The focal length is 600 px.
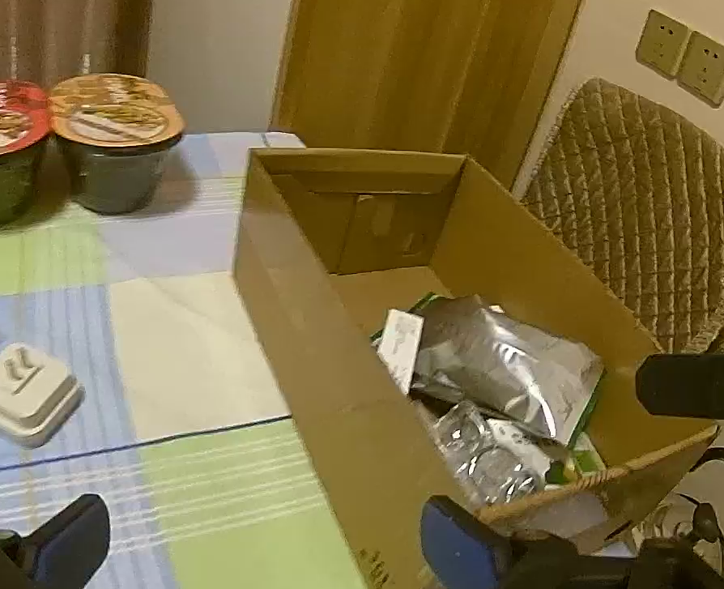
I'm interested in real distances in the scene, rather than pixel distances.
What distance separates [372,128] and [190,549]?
2.269 feet

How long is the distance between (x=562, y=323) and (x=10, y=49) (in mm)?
1405

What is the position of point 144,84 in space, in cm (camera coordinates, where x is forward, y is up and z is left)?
(62.6, 24.3, 23.7)

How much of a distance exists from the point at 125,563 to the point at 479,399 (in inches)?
9.98

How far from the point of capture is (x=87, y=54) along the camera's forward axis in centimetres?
133.4

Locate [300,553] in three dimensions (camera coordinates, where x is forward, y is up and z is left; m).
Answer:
(0.336, -0.154, 0.034)

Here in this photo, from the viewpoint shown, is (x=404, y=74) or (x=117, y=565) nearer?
(x=117, y=565)

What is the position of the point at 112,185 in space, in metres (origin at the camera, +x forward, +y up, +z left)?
(0.527, 0.107, 0.229)

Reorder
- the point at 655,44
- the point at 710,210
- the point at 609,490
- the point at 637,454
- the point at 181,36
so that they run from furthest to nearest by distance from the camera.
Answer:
the point at 181,36, the point at 655,44, the point at 710,210, the point at 637,454, the point at 609,490

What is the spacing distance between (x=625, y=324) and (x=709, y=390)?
261mm

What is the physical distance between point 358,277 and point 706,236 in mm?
497

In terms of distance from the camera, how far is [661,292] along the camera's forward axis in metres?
0.780

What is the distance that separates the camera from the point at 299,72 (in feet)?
2.492

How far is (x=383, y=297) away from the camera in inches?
22.02

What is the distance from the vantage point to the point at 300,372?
39.0cm

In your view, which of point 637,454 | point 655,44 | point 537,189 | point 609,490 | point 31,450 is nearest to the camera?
point 609,490

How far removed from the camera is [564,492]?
0.257 metres

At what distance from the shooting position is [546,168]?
3.103 ft

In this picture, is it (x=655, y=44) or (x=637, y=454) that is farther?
(x=655, y=44)

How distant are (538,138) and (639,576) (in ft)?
3.442

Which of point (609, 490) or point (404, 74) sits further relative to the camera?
point (404, 74)

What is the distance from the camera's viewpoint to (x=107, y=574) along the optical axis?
289 mm

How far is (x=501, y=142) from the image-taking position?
1.028 meters
